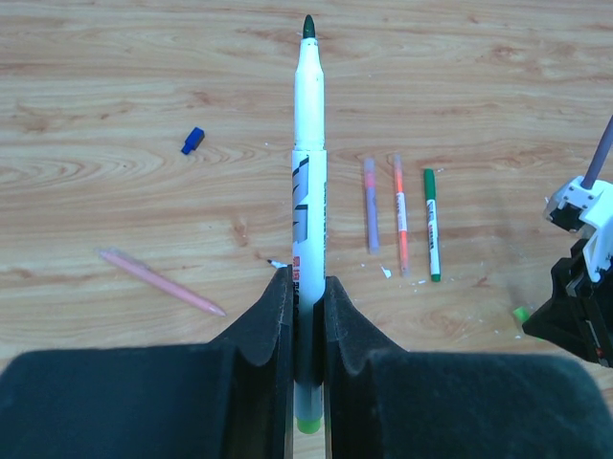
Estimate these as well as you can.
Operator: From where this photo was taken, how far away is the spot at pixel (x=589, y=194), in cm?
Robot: 29.2 centimetres
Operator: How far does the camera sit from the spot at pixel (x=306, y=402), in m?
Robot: 0.117 metres
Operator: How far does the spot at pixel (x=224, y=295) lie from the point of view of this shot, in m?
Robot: 0.384 metres
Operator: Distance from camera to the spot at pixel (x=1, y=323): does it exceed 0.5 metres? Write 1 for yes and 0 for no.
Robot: 0
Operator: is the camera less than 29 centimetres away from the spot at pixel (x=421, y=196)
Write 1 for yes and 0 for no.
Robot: 0
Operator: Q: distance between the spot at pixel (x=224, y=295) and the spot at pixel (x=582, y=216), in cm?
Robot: 32.5 centimetres
